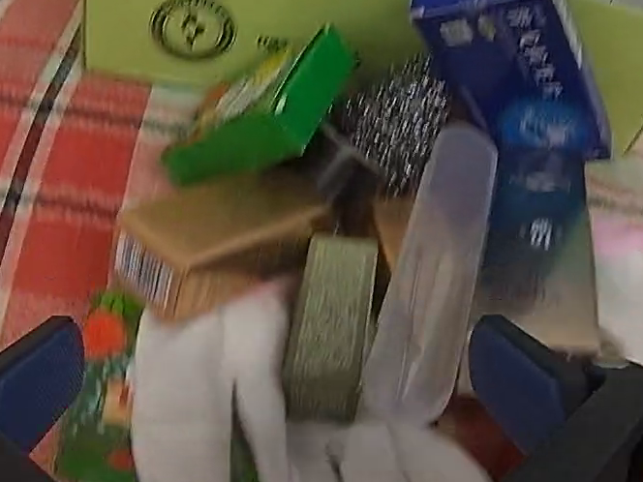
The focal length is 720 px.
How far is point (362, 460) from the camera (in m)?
0.21
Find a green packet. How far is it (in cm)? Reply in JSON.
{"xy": [255, 121], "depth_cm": 24.2}
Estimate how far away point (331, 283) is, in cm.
22.6
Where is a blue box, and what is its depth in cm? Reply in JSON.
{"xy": [497, 29], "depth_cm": 25.3}
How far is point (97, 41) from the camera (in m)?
0.30
